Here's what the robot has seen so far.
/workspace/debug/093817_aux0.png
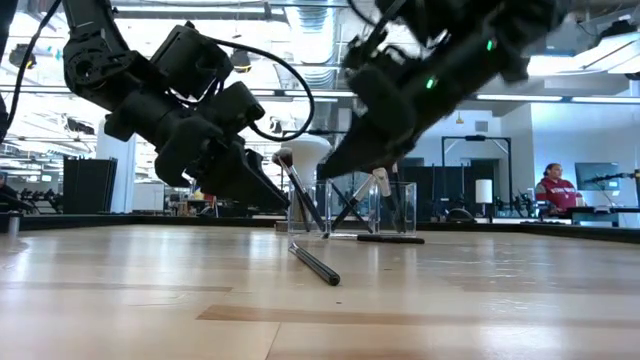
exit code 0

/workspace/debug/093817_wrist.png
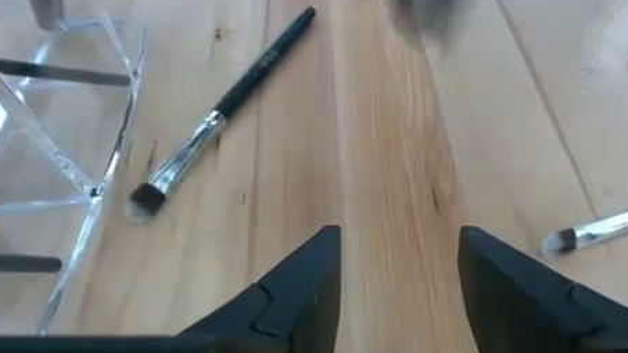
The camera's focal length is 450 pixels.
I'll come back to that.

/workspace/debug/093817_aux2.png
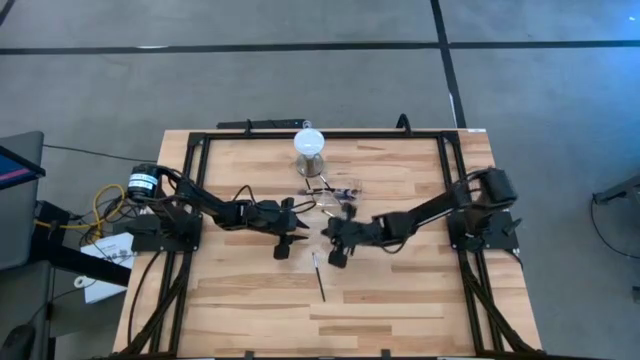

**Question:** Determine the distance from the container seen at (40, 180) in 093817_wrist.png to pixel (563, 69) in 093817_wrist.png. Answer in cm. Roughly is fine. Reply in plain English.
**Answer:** It's about 22 cm.

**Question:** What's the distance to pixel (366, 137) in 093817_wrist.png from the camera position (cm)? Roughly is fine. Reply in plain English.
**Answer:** Depth: 18 cm.

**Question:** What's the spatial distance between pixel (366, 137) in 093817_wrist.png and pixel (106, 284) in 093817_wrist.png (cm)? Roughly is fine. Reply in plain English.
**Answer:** Around 11 cm, point to point.

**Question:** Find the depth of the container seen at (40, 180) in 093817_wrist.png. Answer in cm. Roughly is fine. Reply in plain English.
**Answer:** Maybe 19 cm.

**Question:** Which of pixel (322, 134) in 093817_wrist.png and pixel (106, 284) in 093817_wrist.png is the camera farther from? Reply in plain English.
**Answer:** Pixel (322, 134) in 093817_wrist.png is further.

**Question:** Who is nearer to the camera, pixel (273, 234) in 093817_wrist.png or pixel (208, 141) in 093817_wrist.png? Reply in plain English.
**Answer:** Pixel (273, 234) in 093817_wrist.png, it seems.

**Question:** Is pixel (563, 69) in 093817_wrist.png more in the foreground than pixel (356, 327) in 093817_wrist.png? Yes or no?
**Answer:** No.

